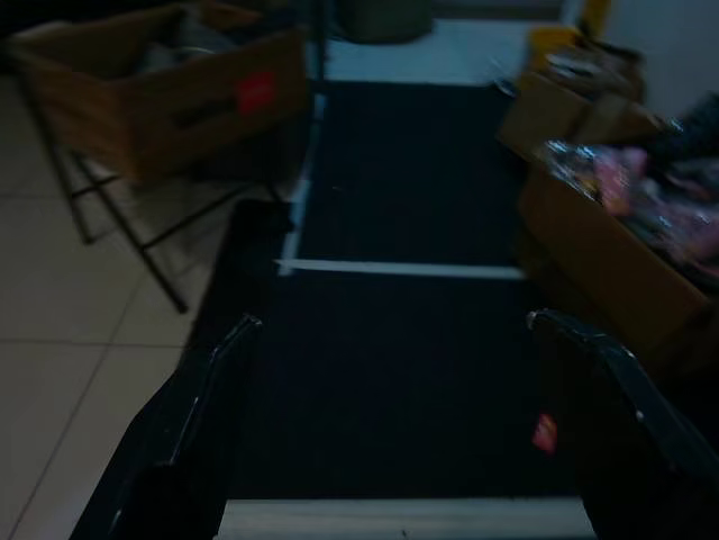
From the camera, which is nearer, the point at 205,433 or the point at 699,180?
the point at 205,433

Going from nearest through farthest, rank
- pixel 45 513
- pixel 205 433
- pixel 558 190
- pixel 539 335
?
1. pixel 205 433
2. pixel 539 335
3. pixel 45 513
4. pixel 558 190

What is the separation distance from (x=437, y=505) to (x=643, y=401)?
2.899 ft

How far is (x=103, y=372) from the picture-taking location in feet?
3.409

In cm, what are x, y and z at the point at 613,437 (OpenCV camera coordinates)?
(4.1, 2.7, 7.5)

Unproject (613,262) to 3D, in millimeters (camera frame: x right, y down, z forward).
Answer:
(510, -13, 942)

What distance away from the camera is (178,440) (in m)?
0.067

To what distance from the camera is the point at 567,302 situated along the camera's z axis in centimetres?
111.5

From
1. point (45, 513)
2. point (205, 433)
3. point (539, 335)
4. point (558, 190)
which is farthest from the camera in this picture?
point (558, 190)

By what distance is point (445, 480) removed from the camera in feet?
2.862

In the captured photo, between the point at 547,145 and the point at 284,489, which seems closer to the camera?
the point at 284,489

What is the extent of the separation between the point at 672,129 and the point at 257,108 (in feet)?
3.200

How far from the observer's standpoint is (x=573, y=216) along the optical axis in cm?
101.6

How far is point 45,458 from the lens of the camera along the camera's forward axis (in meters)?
0.908

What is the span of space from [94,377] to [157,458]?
1.146 m

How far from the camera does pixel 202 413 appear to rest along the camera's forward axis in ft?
0.238

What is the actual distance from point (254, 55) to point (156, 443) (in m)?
0.974

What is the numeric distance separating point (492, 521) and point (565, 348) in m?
0.880

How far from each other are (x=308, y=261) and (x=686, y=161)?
0.932 m

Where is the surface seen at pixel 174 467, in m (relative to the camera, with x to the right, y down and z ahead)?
(-0.027, 0.028, 0.065)

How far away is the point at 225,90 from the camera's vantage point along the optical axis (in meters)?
0.897

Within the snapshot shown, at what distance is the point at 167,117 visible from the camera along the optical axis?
83.9cm
